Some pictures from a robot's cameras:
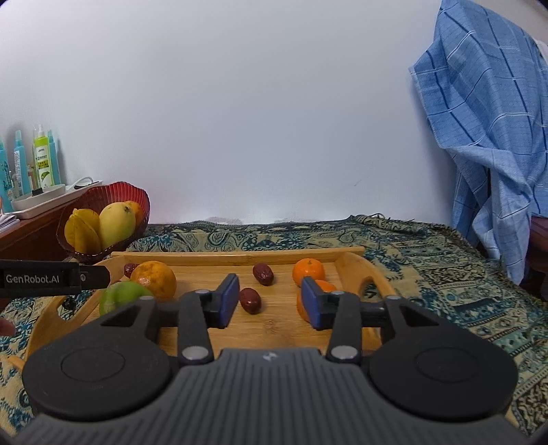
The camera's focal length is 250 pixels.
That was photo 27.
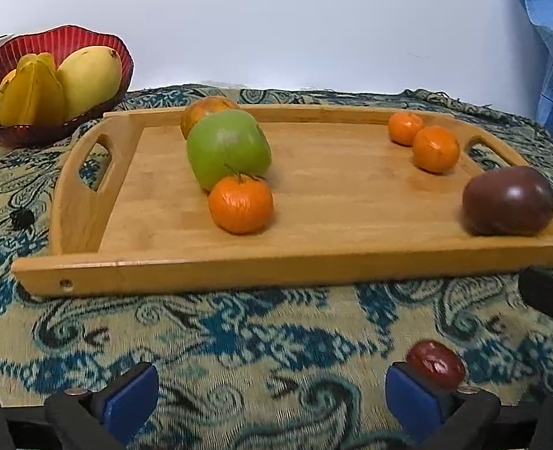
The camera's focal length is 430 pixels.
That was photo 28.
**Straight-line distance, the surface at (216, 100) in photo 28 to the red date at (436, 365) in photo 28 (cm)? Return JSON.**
{"answer_cm": 26.5}

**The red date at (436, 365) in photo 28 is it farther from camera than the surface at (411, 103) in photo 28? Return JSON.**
{"answer": false}

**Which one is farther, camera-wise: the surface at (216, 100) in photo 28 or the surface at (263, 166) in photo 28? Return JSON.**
{"answer": "surface at (216, 100) in photo 28"}

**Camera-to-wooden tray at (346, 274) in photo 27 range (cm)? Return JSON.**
{"answer_cm": 29.4}

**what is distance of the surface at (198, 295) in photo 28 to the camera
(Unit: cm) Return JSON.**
{"answer_cm": 23.8}

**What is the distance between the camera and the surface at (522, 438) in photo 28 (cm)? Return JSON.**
{"answer_cm": 8.2}

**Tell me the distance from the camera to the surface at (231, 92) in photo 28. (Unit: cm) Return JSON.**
{"answer_cm": 51.1}

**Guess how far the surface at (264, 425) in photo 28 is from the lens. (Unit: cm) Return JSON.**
{"answer_cm": 17.6}

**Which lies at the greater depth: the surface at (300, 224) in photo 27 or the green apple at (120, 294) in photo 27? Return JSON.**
{"answer": "surface at (300, 224) in photo 27"}

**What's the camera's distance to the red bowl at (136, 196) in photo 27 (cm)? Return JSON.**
{"answer_cm": 50.4}

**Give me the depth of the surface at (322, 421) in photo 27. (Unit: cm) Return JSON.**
{"answer_cm": 3.5}

